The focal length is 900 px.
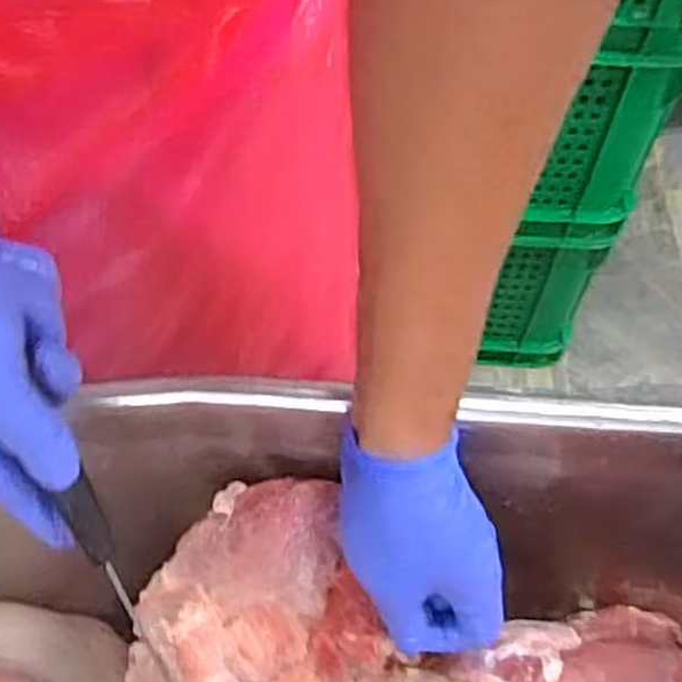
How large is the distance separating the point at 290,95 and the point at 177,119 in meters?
0.070

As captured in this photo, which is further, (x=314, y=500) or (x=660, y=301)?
(x=660, y=301)

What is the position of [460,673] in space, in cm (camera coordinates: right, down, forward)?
(6.6, 18.5, 49.0)

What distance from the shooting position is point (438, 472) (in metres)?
0.422

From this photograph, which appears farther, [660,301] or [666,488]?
[660,301]

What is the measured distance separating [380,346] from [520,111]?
106 mm

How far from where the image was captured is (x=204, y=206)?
49.1 cm

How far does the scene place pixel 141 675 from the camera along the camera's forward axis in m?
0.467

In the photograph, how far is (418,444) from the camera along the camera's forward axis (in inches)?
16.11

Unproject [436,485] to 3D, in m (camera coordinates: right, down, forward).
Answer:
(0.044, 0.068, 0.421)

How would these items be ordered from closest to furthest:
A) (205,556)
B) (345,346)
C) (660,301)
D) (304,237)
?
(205,556), (304,237), (345,346), (660,301)

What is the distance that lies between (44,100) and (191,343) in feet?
0.581

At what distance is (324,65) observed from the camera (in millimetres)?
514

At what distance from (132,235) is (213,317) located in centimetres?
8.3

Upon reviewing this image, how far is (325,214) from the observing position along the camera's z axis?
57.6 centimetres

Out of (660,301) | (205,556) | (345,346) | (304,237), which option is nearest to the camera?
(205,556)

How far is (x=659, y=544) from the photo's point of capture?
1.863 feet

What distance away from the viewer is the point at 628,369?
1.358 meters

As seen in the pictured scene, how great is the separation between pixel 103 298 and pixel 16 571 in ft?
0.810

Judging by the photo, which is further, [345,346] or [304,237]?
[345,346]

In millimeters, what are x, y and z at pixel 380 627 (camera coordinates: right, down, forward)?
(21, 155, 475)

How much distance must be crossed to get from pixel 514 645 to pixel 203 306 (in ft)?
0.856

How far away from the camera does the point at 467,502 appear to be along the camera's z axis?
17.11 inches
